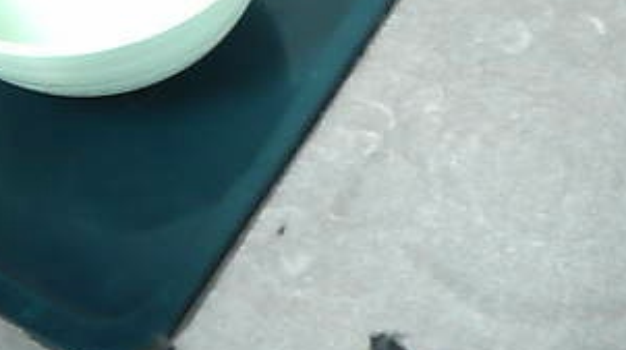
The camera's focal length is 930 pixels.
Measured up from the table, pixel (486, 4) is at 0mm.
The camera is 280mm above the table.
